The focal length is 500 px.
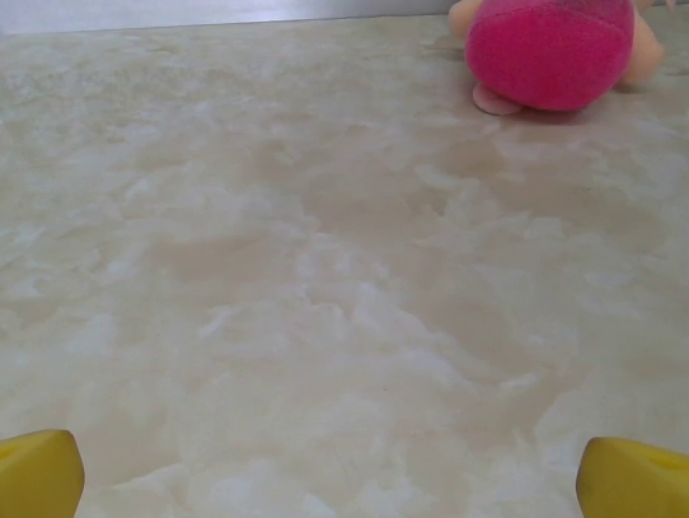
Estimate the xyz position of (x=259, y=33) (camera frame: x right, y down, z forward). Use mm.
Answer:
(-67, -178, 398)

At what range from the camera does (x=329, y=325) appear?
199mm

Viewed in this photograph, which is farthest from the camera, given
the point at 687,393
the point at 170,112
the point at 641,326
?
the point at 170,112

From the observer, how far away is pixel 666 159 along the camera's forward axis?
270 mm

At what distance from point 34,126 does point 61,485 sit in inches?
11.71

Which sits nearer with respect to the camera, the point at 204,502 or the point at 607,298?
the point at 204,502

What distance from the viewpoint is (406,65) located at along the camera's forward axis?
353 mm

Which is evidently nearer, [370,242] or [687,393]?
[687,393]

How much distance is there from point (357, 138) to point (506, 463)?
19.4 cm

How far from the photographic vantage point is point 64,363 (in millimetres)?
188

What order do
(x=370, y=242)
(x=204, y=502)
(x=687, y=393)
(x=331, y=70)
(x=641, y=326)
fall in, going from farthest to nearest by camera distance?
(x=331, y=70)
(x=370, y=242)
(x=641, y=326)
(x=687, y=393)
(x=204, y=502)

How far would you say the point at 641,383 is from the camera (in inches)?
7.04

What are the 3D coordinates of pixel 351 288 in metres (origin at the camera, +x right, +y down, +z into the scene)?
(0.003, 0.013, 0.213)

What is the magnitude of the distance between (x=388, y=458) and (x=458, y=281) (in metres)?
0.08

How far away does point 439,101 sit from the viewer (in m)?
0.32

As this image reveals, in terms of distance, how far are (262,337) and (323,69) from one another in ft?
0.74

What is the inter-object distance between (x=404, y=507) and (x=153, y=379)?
0.10 metres

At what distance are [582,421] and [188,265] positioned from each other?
0.17 metres

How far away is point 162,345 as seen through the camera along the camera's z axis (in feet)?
0.64

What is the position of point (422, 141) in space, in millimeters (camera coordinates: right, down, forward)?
(44, -66, 287)

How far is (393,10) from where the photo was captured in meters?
0.41

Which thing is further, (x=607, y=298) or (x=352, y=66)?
(x=352, y=66)

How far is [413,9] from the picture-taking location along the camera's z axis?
41.3cm
